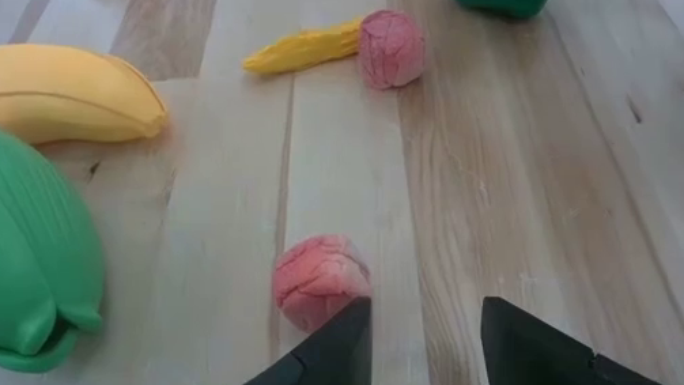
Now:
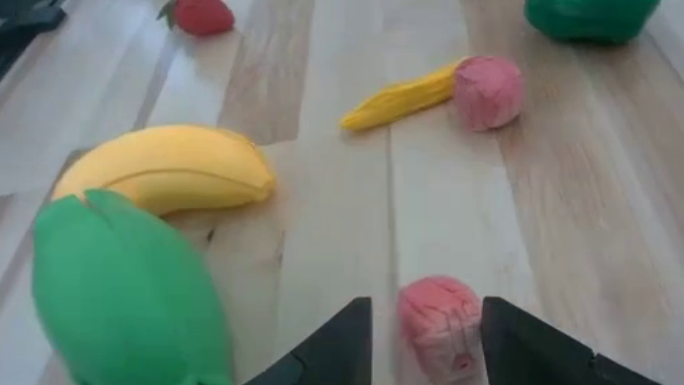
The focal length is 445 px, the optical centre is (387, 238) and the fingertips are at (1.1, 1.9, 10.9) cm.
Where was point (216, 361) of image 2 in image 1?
[84, 293]
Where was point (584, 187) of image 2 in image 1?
[470, 150]
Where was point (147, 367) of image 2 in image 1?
[0, 295]
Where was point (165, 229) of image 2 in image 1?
[34, 155]
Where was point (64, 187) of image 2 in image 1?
out of view
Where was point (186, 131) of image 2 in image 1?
[69, 53]
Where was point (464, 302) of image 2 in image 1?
[348, 257]
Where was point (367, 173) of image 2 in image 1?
[267, 119]
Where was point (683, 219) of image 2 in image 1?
[550, 187]
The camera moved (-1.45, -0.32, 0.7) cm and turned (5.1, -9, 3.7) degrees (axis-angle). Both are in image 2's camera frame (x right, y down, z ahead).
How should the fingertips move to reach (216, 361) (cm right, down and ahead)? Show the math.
Match in image 1: (84, 293)
Lens distortion: small
Without the rotation = (84, 293) rotated by (-5.1, 9, -3.7) degrees = (178, 343)
Parallax in x = 178 - 216 = -38 px
Pixels from centre = 178 - 387 = -209 px
Depth = (focal length · move right - pixels from centre · move ahead) / parallax = (445 · (-1.45) - (-209) · 0.7) / (-38) = (-645.25 - (-146.3)) / (-38) = -498.95 / (-38) = 13.1 cm
Right of the camera = (x - centre x) · depth / focal length = (216 - 387) · 13.1 / 445 = -5.0 cm
Down from the camera = (y - centre y) · depth / focal length = (361 - 238) · 13.1 / 445 = 3.6 cm
Offset = (right, down, depth) - fingertips = (-5.0, 3.6, 13.1) - (1.1, 1.9, 10.9) = (-6.1, 1.7, 2.2) cm
Between the fingers? no
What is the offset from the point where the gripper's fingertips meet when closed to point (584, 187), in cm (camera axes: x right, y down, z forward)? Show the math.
Match in image 1: (470, 150)
Lens distortion: small
Without the rotation = (470, 150) rotated by (-5.1, 9, -3.7) degrees = (539, 180)
Parallax in x = 539 - 584 = -45 px
Pixels from centre = 539 - 387 = 152 px
Depth = (focal length · move right - pixels from centre · move ahead) / parallax = (445 · (-1.45) - 152 · 0.7) / (-45) = (-645.25 - 106.4) / (-45) = -751.65 / (-45) = 16.7 cm
Right of the camera = (x - centre x) · depth / focal length = (584 - 387) · 16.7 / 445 = 7.4 cm
Down from the camera = (y - centre y) · depth / focal length = (187 - 238) · 16.7 / 445 = -1.9 cm
Offset = (right, down, depth) - fingertips = (7.4, -1.9, 16.7) - (1.1, 1.9, 10.9) = (6.3, -3.8, 5.8) cm
Between the fingers? no
